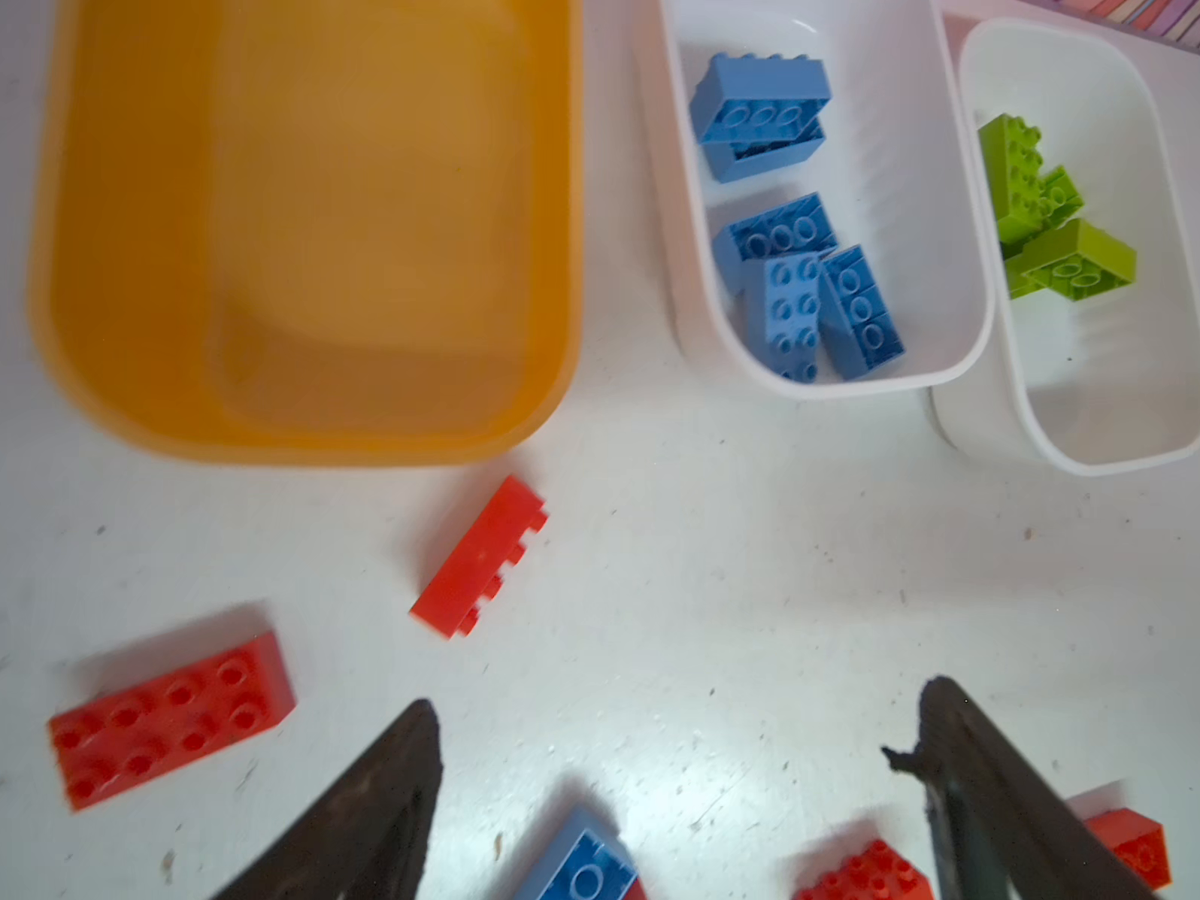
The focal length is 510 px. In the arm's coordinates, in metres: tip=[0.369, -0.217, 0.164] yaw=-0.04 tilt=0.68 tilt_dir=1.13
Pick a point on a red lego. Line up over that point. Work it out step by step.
Red lego: at (143, 731)
Where the gripper would land: (534, 610)
Error right in the image ≈ -0.138 m
Error up in the image ≈ -0.030 m
Image right, in the arm's axes = (cos(yaw), sin(yaw)) = (cos(-0.04), sin(-0.04)) = (0.999, -0.040)
Image up, in the arm's axes = (-sin(yaw), cos(yaw)) = (0.040, 0.999)
Move = error right · image right + error up · image up = -0.138 · (0.999, -0.040) + (-0.030) · (0.040, 0.999) = (-0.139, -0.024) m
New position = tip + move = (0.369, -0.217) + (-0.139, -0.024) = (0.230, -0.241) m
Distance to move = √((-0.139)² + (-0.024)²) = 0.141 m
Lined up already (within 0.02 m)? 0.141 ≥ 0.02, so no
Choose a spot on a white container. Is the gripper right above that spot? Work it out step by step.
White container: at (1086, 392)
Where the gripper would land: (534, 610)
Error right in the image ≈ 0.379 m
Error up in the image ≈ 0.120 m
Image right, in the arm's axes = (cos(yaw), sin(yaw)) = (cos(-0.04), sin(-0.04)) = (0.999, -0.040)
Image up, in the arm's axes = (-sin(yaw), cos(yaw)) = (0.040, 0.999)
Move = error right · image right + error up · image up = 0.379 · (0.999, -0.040) + 0.120 · (0.040, 0.999) = (0.383, 0.105) m
New position = tip + move = (0.369, -0.217) + (0.383, 0.105) = (0.752, -0.112) m
Distance to move = √(0.383² + 0.105²) = 0.397 m
Lined up (within 0.02 m)? 0.397 ≥ 0.02, so no
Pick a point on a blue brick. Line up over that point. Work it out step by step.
Blue brick: at (755, 98)
Where the gripper would land: (534, 610)
Error right in the image ≈ 0.091 m
Error up in the image ≈ 0.222 m
Image right, in the arm's axes = (cos(yaw), sin(yaw)) = (cos(-0.04), sin(-0.04)) = (0.999, -0.040)
Image up, in the arm's axes = (-sin(yaw), cos(yaw)) = (0.040, 0.999)
Move = error right · image right + error up · image up = 0.091 · (0.999, -0.040) + 0.222 · (0.040, 0.999) = (0.100, 0.218) m
New position = tip + move = (0.369, -0.217) + (0.100, 0.218) = (0.469, 0.001) m
Distance to move = √(0.100² + 0.218²) = 0.240 m
Lined up already (within 0.02 m)? 0.240 ≥ 0.02, so no
